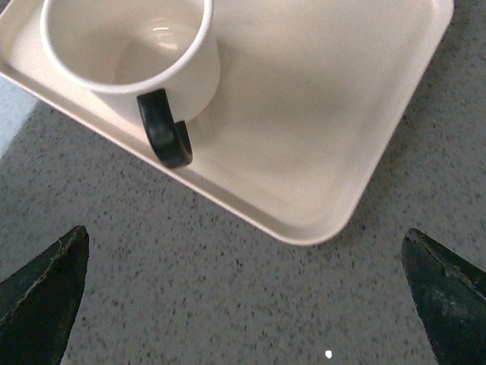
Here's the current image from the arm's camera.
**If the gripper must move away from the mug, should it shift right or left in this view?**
right

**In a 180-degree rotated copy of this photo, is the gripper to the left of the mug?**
yes

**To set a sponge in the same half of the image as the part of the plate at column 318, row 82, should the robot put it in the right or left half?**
right

